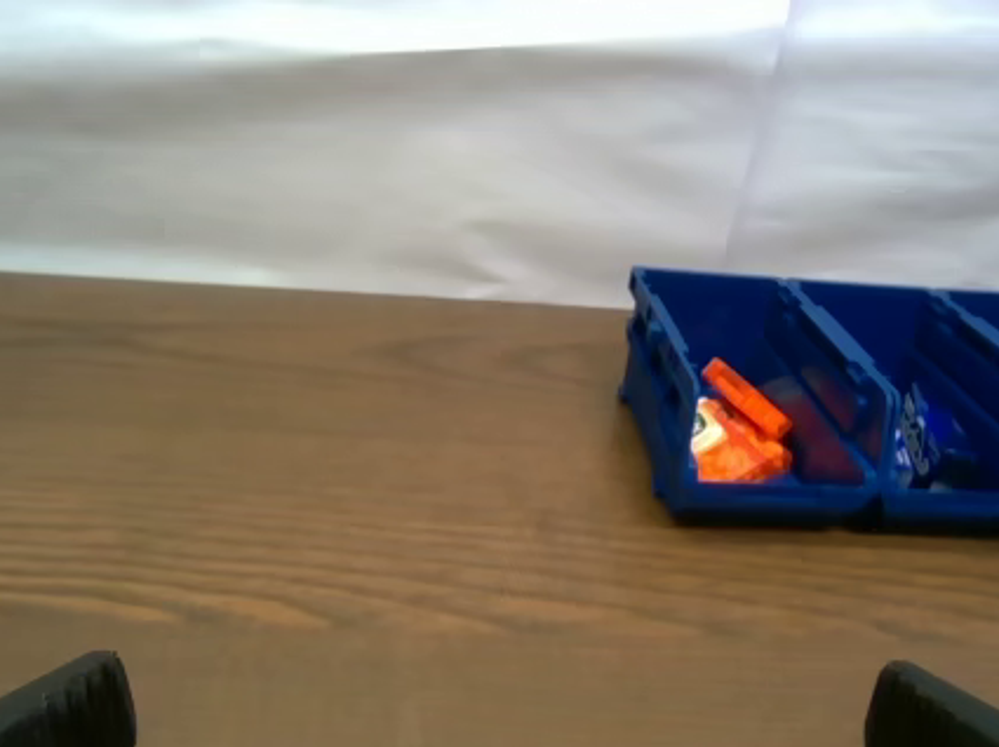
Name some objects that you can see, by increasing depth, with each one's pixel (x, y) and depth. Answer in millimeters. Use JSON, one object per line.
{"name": "blue plastic bin", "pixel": [837, 405], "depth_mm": 393}
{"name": "orange snack packet", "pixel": [725, 447], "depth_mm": 404}
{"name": "dark blue packet", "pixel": [934, 452], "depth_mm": 424}
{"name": "orange snack packet", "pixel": [725, 381], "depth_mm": 445}

